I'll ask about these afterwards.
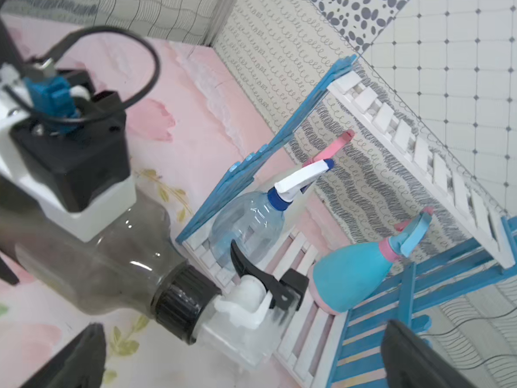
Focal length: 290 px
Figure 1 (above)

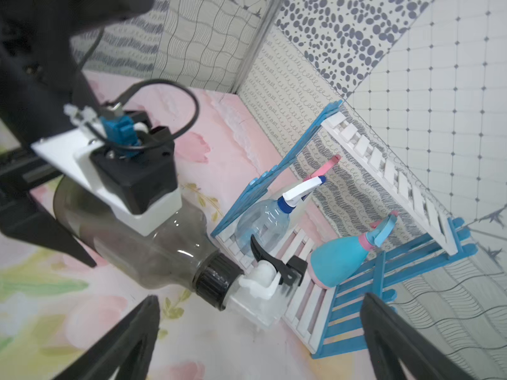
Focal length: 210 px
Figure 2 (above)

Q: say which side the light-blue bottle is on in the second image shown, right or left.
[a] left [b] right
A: b
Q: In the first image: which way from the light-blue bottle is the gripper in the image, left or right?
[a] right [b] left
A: b
